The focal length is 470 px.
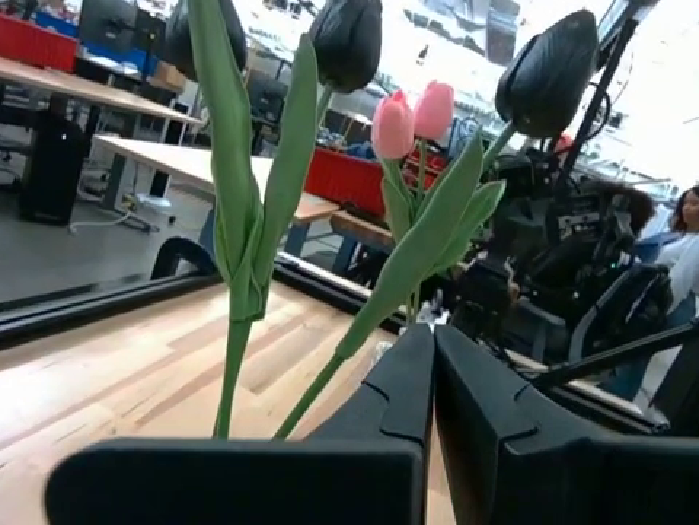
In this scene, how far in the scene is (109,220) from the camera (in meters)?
3.67

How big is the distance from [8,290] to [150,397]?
231.3 centimetres

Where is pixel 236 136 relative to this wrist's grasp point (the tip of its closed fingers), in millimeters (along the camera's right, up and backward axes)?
(-58, 63, -57)

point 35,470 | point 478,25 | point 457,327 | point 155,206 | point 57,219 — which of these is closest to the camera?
point 35,470

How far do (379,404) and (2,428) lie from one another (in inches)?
15.05

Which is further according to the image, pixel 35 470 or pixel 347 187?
pixel 347 187

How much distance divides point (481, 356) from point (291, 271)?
0.79 meters

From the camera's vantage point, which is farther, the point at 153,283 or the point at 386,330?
the point at 386,330

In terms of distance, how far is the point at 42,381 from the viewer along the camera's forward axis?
1.323 feet

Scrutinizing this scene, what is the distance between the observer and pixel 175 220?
402.0 centimetres

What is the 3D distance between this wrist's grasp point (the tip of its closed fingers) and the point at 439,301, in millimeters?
816

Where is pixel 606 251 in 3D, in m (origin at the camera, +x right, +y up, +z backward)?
(0.969, 0.042, -1.689)

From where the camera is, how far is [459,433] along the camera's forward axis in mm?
78

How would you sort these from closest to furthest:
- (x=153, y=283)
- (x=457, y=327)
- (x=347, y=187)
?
(x=153, y=283), (x=457, y=327), (x=347, y=187)

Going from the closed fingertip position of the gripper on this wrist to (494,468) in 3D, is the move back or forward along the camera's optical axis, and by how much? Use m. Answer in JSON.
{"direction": "back", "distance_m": 0.046}

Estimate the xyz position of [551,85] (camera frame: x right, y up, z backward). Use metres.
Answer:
(0.075, 0.066, -0.168)

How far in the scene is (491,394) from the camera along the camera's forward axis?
0.07 m

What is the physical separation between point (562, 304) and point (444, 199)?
1979mm

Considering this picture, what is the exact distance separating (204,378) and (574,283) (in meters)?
1.76

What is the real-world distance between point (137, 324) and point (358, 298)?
0.40 meters

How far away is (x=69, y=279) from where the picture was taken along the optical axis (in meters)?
2.60

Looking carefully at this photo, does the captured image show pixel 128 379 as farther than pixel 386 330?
No

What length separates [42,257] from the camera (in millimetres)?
2734

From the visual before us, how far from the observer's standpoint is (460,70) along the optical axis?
509.5cm

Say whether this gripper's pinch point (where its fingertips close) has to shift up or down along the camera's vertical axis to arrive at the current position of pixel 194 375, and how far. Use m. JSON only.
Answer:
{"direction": "down", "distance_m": 0.092}

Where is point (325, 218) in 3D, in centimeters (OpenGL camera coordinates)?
(-9.0, 17.6, -189.5)

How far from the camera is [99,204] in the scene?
3859 mm
